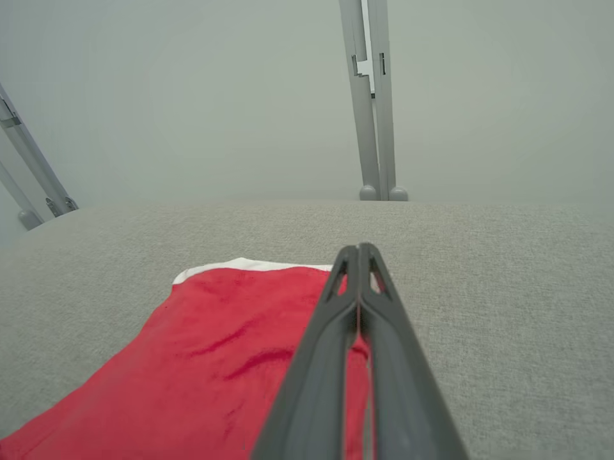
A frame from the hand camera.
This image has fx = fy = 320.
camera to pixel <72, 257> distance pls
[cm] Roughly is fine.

40 cm.

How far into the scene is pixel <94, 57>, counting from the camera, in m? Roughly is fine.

0.78 m.

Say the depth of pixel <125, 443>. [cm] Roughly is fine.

15 cm.

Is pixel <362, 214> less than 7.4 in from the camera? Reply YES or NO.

NO.

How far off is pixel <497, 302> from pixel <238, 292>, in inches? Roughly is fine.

7 in.

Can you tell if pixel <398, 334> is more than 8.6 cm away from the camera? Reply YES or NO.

NO.

